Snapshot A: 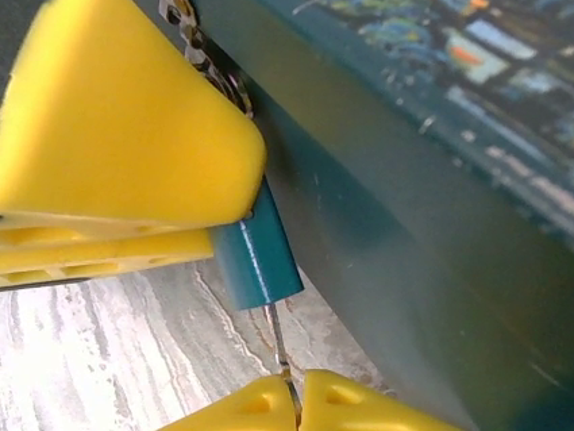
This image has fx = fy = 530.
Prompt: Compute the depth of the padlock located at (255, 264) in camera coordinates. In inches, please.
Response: About 3.8in.

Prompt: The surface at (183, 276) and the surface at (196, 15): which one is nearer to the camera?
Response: The surface at (196, 15).

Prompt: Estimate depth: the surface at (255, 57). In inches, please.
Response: About 3.2in.

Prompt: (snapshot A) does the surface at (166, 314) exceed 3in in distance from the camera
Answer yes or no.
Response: Yes.

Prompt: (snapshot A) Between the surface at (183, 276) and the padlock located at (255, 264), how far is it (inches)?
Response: About 3.0in.

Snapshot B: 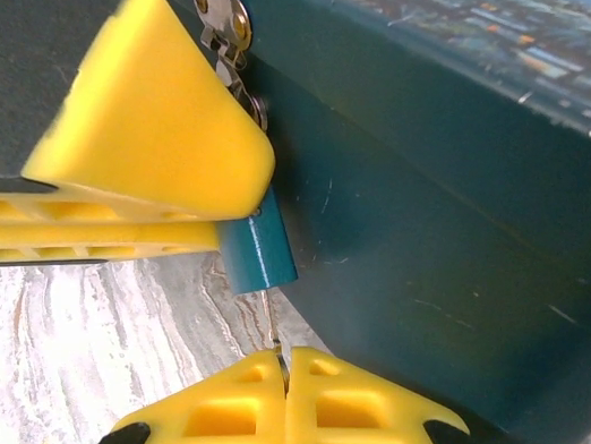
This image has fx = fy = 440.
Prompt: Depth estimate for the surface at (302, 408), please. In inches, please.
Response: About 2.7in.

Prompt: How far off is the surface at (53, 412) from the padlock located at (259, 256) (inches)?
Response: About 4.4in.

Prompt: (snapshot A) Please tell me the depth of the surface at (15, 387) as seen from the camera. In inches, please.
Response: About 6.5in.

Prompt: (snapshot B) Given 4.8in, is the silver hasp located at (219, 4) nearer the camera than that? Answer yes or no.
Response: Yes.

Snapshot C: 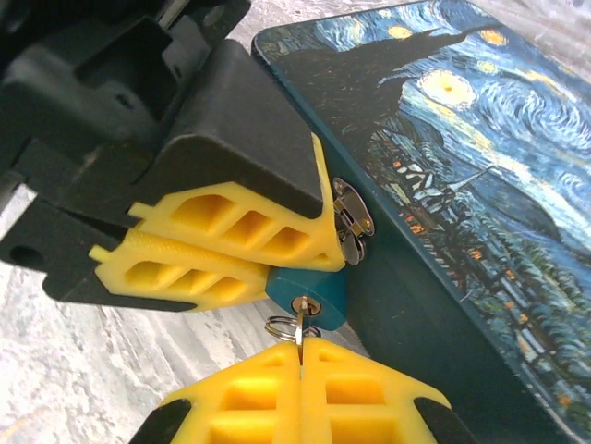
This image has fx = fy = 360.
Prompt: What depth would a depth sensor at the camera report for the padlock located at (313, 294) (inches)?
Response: About 4.1in.

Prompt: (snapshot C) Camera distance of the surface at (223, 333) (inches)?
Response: About 6.0in.

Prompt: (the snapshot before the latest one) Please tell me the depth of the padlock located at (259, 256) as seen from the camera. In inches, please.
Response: About 3.6in.

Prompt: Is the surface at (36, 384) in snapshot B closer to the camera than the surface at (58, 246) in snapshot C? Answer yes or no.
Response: No.

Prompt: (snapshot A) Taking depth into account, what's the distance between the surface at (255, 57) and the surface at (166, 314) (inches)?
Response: About 4.0in.

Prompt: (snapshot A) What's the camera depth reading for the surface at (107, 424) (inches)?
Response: About 5.9in.

